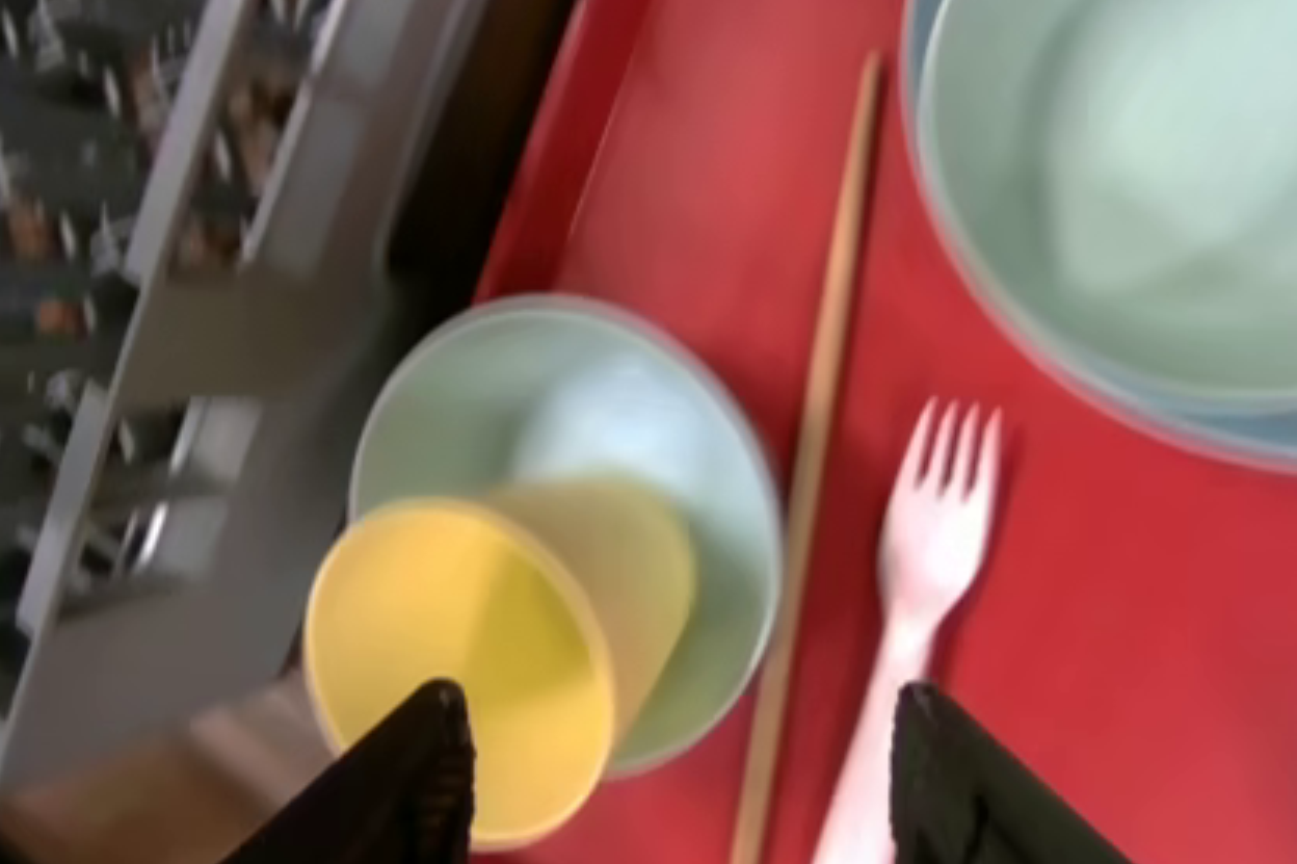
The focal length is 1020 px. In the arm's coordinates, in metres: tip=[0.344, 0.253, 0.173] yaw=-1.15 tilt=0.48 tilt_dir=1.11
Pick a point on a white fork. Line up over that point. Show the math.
White fork: at (943, 497)
Spot straight below the gripper: (899, 451)
Gap right in the picture ~ 0.012 m
Gap up in the picture ~ -0.011 m
Picture right, in the arm's axes = (cos(yaw), sin(yaw)) = (cos(-1.15), sin(-1.15)) = (0.408, -0.913)
Picture up, in the arm's axes = (-sin(yaw), cos(yaw)) = (0.913, 0.408)
Move = gap right * picture right + gap up * picture up = 0.012 * (0.408, -0.913) + (-0.011) * (0.913, 0.408) = (-0.005, -0.015) m
Target = tip + move = (0.344, 0.253) + (-0.005, -0.015) = (0.339, 0.238) m
Length of the move = sqrt((-0.005)**2 + (-0.015)**2) = 0.016 m
Lined up to begin with (within 0.02 m)? 0.016 < 0.02, so yes
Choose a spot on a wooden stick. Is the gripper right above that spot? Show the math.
Wooden stick: at (846, 251)
Spot straight below the gripper: (899, 451)
Gap right in the picture ~ -0.014 m
Gap up in the picture ~ 0.052 m
Picture right, in the arm's axes = (cos(yaw), sin(yaw)) = (cos(-1.15), sin(-1.15)) = (0.408, -0.913)
Picture up, in the arm's axes = (-sin(yaw), cos(yaw)) = (0.913, 0.408)
Move = gap right * picture right + gap up * picture up = -0.014 * (0.408, -0.913) + 0.052 * (0.913, 0.408) = (0.042, 0.034) m
Target = tip + move = (0.344, 0.253) + (0.042, 0.034) = (0.386, 0.287) m
Length of the move = sqrt(0.042**2 + 0.034**2) = 0.054 m
Lined up (within 0.02 m)? 0.054 >= 0.02, so no
